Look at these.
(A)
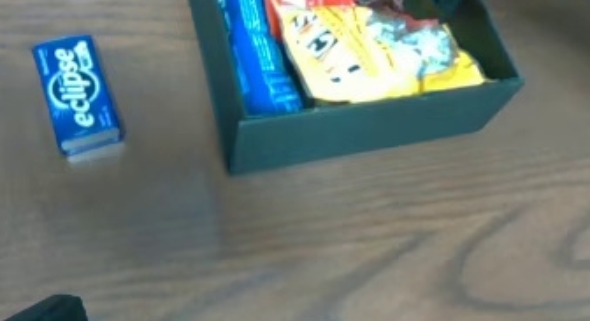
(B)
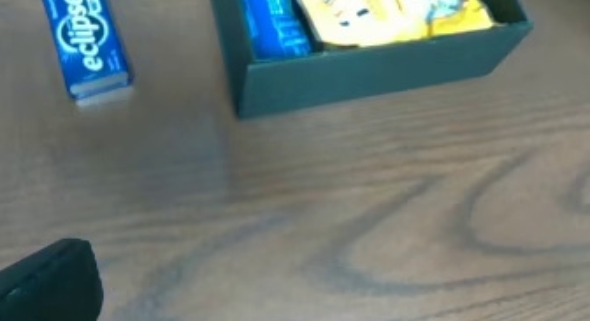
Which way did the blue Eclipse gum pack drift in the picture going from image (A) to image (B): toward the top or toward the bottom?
toward the top
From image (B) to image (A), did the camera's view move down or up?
up
